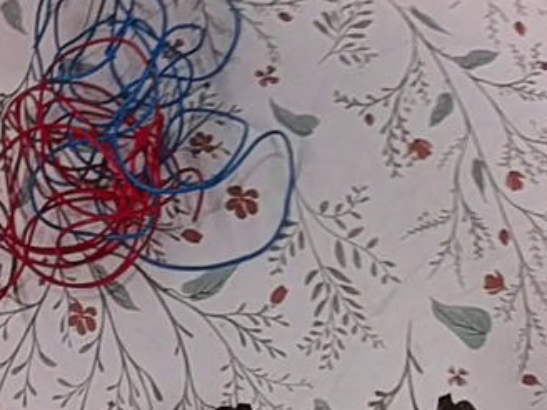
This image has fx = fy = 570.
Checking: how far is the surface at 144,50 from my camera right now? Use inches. 11.6 inches
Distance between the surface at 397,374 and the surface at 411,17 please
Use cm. 19.2 centimeters
